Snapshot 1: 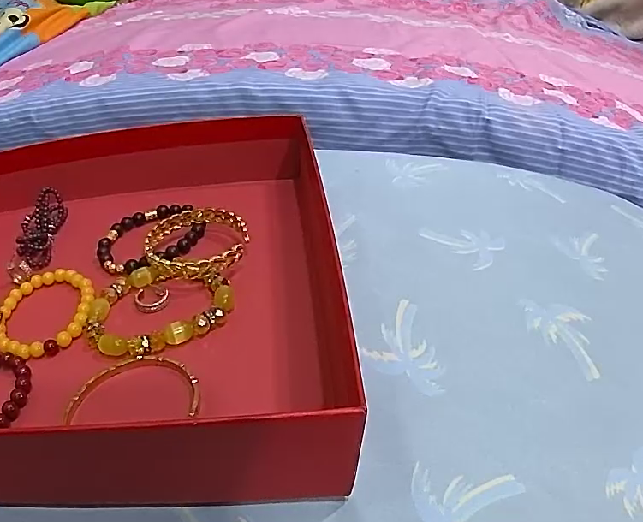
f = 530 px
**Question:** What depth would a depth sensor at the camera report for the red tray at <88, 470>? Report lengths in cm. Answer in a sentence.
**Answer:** Its depth is about 14.8 cm.

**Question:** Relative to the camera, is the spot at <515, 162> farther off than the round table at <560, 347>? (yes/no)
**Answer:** yes

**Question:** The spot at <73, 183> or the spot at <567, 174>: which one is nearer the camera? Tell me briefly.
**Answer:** the spot at <73, 183>

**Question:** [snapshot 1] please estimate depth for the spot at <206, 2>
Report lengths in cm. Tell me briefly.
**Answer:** 78.7 cm.

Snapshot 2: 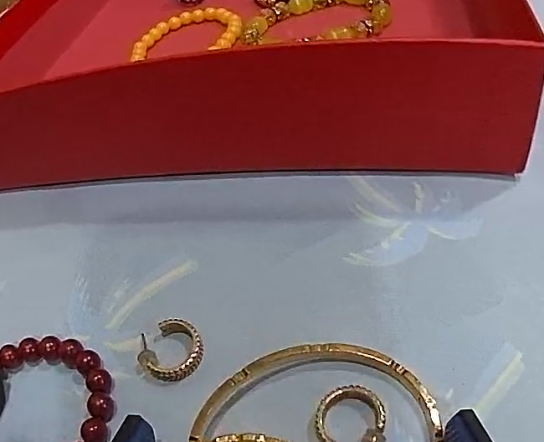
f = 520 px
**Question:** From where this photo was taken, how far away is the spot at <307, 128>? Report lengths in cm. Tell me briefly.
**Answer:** 16.2 cm, roughly.

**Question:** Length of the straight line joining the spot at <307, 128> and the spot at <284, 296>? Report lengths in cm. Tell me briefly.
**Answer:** Straight line: 5.3 cm.

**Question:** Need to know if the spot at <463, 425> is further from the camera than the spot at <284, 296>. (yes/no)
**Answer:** no

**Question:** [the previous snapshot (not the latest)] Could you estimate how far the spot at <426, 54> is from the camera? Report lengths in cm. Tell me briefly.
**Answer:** 54.6 cm, roughly.

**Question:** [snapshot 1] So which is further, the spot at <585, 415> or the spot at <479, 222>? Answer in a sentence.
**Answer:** The spot at <479, 222> is deeper.

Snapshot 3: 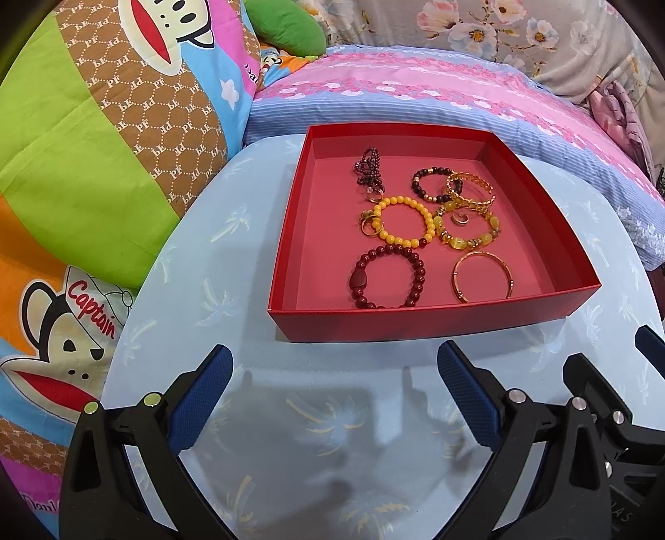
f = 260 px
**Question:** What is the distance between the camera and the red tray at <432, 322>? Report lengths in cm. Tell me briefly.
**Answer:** Somewhere near 13.8 cm.

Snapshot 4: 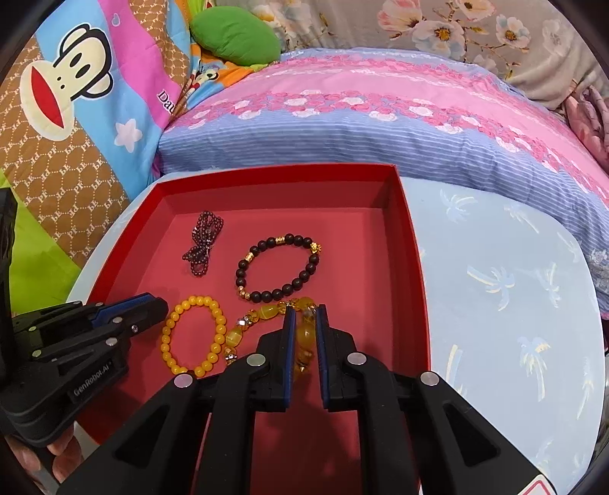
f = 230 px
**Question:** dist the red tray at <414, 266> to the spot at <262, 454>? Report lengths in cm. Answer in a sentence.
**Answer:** The distance is about 14.3 cm.

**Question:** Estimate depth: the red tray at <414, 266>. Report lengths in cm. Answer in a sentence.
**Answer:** It's 11.8 cm away.

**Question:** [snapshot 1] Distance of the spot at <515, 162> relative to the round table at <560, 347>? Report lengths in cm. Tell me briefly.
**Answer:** 22.6 cm or so.

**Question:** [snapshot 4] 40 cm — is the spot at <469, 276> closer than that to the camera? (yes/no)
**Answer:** yes

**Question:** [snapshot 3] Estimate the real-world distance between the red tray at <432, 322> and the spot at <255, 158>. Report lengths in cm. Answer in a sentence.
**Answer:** I'd say 31.5 cm.

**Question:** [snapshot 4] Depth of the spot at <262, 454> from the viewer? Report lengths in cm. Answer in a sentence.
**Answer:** I'd estimate 10.4 cm.

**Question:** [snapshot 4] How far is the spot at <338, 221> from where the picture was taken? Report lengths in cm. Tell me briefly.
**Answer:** Looks like 20.3 cm.

